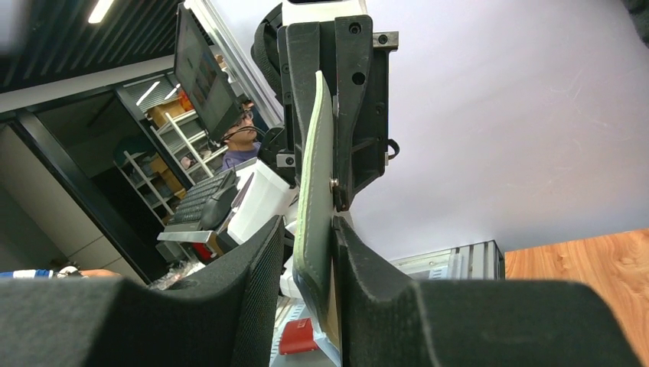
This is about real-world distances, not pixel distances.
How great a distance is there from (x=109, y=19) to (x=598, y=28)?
3.879 m

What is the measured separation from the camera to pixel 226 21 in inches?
26.97

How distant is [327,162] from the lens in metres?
0.145

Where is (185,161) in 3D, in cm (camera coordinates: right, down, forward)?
(-174.7, -25.5, 422.0)

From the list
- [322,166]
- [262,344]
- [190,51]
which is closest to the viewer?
[262,344]

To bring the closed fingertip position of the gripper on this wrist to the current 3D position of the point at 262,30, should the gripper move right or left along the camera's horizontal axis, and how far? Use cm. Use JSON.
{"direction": "left", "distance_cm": 4.5}

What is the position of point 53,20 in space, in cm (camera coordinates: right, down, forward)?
(-226.6, -136.3, 275.5)

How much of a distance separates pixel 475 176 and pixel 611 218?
222 mm

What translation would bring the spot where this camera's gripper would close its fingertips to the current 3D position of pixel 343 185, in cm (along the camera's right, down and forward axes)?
(1.6, -1.8, 0.2)

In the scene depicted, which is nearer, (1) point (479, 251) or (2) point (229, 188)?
(2) point (229, 188)

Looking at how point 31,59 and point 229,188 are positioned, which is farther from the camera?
point 31,59

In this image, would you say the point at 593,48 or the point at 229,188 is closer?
the point at 593,48

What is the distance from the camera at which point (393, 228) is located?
759 mm

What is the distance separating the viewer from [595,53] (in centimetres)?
46.3

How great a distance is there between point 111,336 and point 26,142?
4.405 metres

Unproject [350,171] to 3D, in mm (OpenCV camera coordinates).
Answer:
(15, -5, 165)

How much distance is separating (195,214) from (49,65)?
3.726 metres

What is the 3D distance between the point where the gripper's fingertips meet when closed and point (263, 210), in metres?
0.275

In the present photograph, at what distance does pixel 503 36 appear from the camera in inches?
19.60

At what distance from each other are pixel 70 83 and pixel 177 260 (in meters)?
2.369

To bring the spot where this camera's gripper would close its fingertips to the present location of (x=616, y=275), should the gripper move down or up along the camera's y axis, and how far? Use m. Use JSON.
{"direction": "down", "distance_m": 0.116}

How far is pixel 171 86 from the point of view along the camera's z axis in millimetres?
4338

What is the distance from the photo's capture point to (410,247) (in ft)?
2.512

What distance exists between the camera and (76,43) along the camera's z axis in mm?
3177

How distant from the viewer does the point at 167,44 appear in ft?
13.811

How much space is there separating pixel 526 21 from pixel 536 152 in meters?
0.213

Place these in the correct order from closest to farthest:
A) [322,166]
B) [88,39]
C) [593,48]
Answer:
[322,166], [593,48], [88,39]
